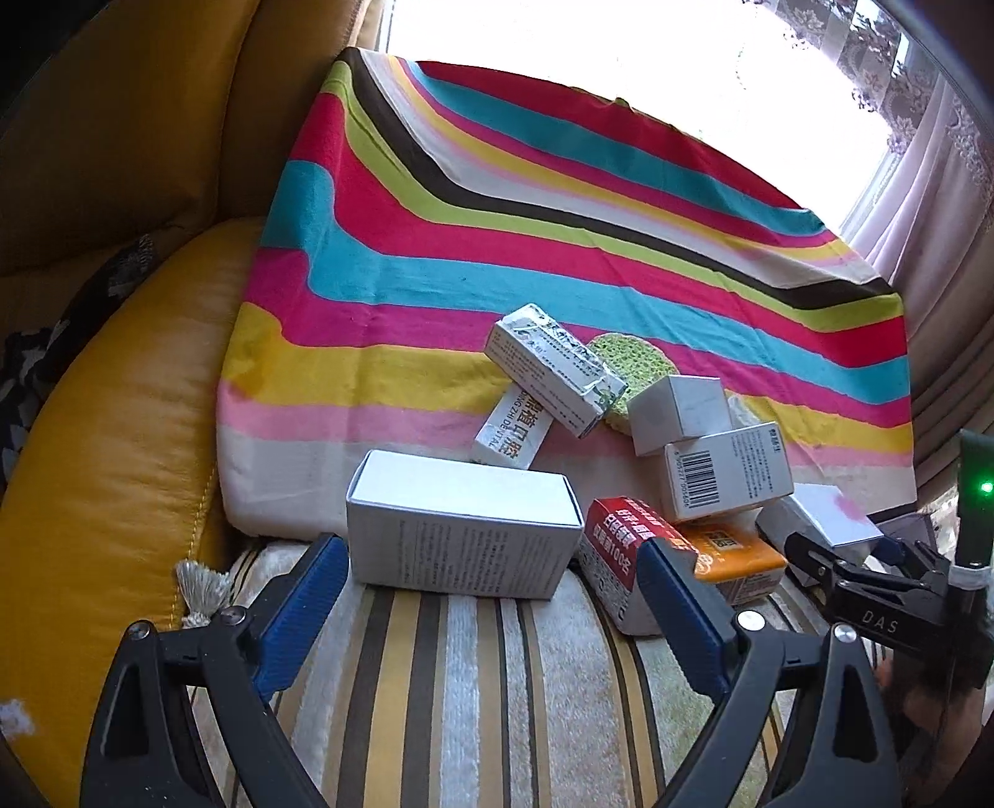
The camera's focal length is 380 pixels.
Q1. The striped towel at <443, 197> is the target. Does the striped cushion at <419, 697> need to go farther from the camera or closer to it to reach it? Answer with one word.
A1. farther

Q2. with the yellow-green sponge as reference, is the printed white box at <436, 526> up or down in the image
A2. down

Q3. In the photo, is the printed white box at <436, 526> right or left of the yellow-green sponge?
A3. left

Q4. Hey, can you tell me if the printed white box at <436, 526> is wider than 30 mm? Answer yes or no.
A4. yes

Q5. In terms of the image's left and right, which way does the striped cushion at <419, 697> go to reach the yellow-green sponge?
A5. right

